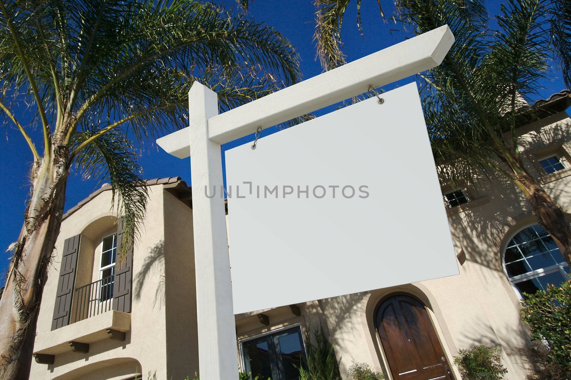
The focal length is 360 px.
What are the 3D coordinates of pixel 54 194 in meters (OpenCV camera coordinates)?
(-2.56, 0.05, 3.97)

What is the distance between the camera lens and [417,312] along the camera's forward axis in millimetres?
9047

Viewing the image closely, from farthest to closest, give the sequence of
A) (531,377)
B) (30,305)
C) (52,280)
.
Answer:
1. (52,280)
2. (531,377)
3. (30,305)

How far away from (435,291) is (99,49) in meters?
8.16

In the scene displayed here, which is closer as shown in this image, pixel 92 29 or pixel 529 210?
pixel 92 29

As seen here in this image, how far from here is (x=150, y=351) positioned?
792 centimetres

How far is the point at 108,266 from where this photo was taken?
10398mm

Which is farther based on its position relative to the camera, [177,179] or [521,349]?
[177,179]

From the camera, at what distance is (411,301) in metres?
9.21

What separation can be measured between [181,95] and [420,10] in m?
4.14

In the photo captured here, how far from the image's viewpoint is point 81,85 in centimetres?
508

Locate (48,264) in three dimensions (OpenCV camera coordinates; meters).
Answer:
(-2.48, 0.78, 3.76)

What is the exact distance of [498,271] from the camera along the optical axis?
26.7 ft

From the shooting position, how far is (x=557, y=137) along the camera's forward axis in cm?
897

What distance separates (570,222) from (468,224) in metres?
2.14

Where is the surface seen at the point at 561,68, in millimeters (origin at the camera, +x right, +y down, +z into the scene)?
(4105, -1802, 5336)

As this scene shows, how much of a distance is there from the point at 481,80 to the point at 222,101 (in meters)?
4.79

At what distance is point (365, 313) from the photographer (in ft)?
28.8

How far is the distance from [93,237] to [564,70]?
1205 centimetres

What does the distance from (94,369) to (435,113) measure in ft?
33.5

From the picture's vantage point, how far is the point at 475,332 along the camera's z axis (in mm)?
7688

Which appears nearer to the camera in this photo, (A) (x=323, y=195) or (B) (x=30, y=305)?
(A) (x=323, y=195)

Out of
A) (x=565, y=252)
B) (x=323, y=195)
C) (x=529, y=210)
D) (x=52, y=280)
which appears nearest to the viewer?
(x=323, y=195)
